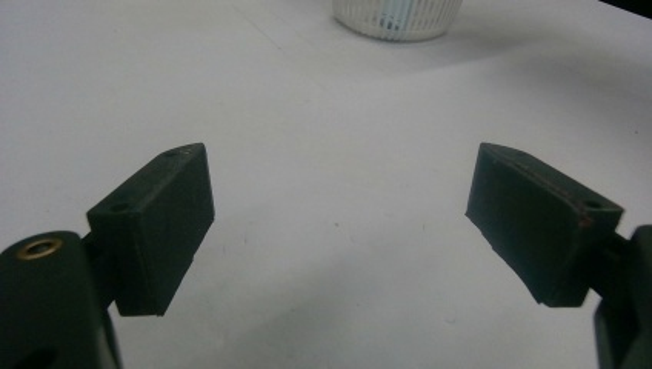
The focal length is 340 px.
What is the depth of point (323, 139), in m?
0.200
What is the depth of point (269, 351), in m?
0.116
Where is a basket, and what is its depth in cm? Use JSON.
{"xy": [389, 19], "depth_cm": 29.2}
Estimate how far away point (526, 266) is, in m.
0.081
